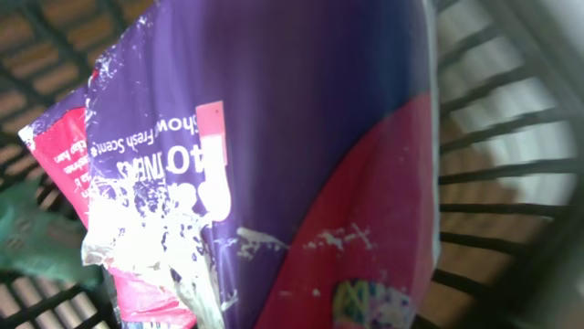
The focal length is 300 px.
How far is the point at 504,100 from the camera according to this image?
0.684ft

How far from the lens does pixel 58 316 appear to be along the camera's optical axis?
10.05 inches

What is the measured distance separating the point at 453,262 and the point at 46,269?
328 mm

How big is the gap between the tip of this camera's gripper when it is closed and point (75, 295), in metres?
0.300

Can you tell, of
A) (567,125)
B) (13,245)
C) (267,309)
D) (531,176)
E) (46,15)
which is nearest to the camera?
(267,309)

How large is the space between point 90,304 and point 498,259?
0.358 meters

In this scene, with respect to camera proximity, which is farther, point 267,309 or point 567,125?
point 567,125

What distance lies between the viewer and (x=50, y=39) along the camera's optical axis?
0.170m

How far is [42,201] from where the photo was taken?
257 millimetres

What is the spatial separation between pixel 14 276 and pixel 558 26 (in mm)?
424

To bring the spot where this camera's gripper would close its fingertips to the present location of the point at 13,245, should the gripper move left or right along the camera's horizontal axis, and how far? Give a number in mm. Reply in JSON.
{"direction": "left", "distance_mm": 219}

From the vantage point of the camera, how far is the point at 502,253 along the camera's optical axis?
0.179 metres

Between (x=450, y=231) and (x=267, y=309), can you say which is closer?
(x=267, y=309)

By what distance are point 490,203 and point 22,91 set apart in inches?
13.23

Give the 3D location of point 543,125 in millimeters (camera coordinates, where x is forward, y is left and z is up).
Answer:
(194, -164, 26)

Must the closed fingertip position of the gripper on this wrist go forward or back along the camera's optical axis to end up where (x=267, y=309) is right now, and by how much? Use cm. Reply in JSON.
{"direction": "back", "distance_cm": 3.8}

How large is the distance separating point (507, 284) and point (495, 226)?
57 millimetres

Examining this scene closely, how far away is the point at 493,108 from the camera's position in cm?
21.8

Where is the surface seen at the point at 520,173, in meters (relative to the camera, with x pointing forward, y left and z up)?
(0.216, -0.166, -0.006)

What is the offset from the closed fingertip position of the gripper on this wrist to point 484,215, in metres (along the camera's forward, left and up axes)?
(0.126, -0.144, -0.004)

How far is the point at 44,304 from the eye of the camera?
0.820ft

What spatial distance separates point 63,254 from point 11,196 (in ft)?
0.213

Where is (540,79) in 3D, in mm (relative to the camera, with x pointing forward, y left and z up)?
(183, -154, 54)

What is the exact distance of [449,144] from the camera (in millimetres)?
270

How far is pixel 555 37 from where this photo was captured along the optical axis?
0.169 m

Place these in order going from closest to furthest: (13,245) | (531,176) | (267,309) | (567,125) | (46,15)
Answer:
(267,309)
(46,15)
(567,125)
(531,176)
(13,245)

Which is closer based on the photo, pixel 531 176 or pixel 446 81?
pixel 531 176
